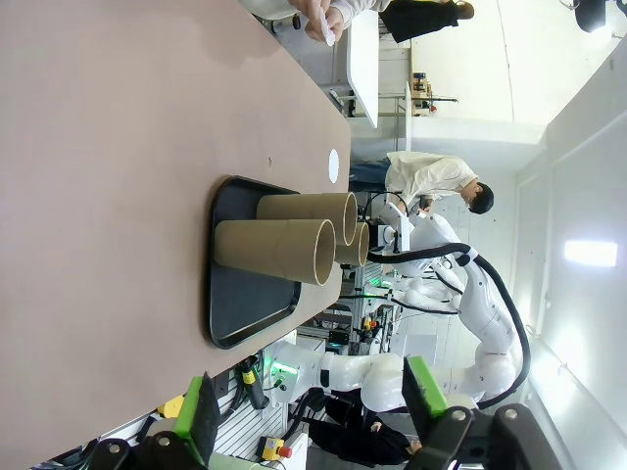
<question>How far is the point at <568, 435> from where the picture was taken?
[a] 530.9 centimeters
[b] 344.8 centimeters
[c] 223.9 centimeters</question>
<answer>c</answer>
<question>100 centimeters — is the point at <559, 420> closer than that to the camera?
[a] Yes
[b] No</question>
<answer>b</answer>
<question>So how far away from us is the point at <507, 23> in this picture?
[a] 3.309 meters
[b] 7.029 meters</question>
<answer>a</answer>
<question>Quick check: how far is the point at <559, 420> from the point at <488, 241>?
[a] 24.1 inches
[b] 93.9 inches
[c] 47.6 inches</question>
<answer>b</answer>
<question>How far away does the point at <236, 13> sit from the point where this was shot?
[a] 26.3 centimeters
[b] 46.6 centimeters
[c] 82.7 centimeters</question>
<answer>b</answer>
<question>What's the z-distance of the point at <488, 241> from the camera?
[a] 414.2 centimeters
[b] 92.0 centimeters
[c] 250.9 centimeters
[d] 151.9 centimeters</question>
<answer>a</answer>
